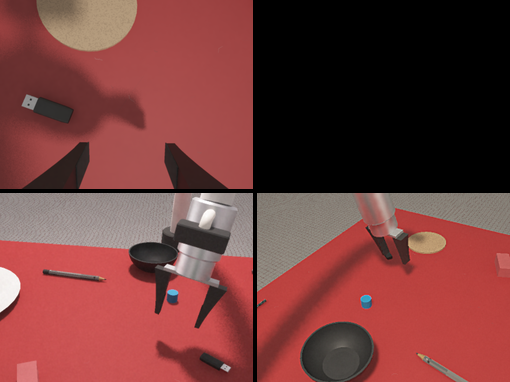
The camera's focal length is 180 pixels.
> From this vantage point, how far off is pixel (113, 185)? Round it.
0.19 metres
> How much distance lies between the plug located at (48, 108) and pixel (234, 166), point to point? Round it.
0.21 metres
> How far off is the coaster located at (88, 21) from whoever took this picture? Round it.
0.19 metres
